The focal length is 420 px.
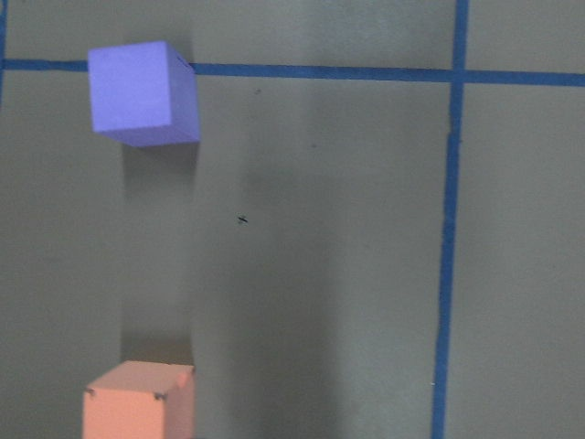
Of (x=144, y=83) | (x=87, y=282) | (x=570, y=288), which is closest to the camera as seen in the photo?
(x=144, y=83)

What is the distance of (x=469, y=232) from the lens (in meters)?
0.33

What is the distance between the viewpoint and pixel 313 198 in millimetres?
343

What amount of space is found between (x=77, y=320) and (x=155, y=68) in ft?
0.74

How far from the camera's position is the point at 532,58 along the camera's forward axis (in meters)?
0.32

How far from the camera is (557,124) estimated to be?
0.32 m

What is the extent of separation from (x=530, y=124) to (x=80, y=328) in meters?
0.41

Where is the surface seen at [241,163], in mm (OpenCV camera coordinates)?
(-43, -46, 350)

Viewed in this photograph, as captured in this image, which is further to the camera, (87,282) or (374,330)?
(87,282)

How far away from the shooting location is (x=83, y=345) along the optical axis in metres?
0.36

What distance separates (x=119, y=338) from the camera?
36.1 cm

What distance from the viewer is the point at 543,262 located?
321 millimetres

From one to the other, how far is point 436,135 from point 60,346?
36.3 centimetres

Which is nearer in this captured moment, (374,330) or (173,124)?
(173,124)

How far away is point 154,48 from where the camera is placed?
0.30 m

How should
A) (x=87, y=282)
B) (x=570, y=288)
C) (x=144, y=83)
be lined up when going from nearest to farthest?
(x=144, y=83) → (x=570, y=288) → (x=87, y=282)

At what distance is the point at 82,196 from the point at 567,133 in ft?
1.30

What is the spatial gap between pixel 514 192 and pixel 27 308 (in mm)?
419

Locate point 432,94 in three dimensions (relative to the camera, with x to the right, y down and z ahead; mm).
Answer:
(110, -97, 333)

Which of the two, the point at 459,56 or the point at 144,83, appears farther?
the point at 459,56

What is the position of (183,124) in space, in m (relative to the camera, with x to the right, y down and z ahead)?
(-0.083, -0.070, 0.319)

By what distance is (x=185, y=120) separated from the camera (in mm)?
324

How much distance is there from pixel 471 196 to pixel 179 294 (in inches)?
9.80
